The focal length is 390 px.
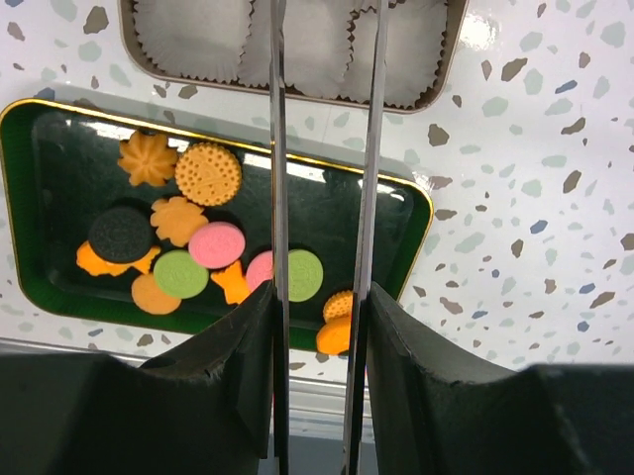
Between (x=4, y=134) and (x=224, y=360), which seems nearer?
(x=224, y=360)

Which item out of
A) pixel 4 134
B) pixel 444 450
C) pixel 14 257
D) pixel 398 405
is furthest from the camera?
pixel 14 257

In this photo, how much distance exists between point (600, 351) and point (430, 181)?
30.3 cm

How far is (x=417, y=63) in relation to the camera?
0.252 meters

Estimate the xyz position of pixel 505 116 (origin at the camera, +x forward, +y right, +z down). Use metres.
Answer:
(0.297, 0.139, -0.098)

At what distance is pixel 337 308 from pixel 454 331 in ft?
0.440

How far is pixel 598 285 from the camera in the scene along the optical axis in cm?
38.5

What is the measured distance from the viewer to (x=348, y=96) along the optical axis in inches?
10.11

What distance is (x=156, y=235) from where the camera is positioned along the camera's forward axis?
0.309 m

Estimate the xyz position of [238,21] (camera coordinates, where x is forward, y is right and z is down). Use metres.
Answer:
(0.249, -0.056, -0.143)

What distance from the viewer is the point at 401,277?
1.114ft

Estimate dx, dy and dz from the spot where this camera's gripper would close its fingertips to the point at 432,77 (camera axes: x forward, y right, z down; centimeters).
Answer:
(9.6, 6.9, -12.3)

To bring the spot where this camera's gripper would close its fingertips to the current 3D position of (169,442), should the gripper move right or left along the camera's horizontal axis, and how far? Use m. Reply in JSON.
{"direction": "left", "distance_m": 0.019}

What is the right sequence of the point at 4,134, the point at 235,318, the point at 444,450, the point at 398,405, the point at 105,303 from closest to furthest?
the point at 444,450 → the point at 398,405 → the point at 235,318 → the point at 4,134 → the point at 105,303

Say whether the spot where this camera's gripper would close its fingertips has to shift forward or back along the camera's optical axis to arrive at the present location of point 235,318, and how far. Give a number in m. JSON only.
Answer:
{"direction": "back", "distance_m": 0.045}

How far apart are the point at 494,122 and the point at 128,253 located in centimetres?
29.9

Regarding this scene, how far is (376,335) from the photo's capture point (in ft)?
0.364

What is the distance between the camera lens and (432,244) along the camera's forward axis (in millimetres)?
349

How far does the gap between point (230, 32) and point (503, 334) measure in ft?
1.237

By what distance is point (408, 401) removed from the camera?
0.239 feet

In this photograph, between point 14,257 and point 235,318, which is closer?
point 235,318

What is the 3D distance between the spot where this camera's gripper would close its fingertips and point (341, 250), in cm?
19.3

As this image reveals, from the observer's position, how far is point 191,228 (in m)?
0.305

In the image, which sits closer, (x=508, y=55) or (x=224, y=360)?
(x=224, y=360)

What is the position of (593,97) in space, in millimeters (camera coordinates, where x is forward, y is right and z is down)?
(294, 205, -112)

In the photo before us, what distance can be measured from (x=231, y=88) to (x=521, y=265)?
0.299 metres

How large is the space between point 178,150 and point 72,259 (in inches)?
5.51
